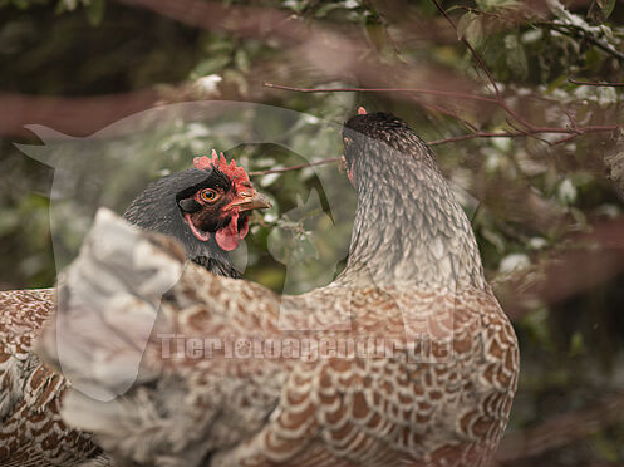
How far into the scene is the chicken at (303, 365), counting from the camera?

The camera sees the chicken at (303, 365) at a depth of 58.4 centimetres.

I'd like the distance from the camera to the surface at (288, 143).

From where the picture was taken, the surface at (288, 143) is about 66.9 centimetres away.

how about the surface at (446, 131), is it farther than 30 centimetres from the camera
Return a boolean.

true

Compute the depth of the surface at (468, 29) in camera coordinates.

The image puts the surface at (468, 29) at a depth of 67.6 centimetres.

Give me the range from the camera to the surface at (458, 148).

The distance between the lens and the surface at (458, 148) is 69.7 centimetres.

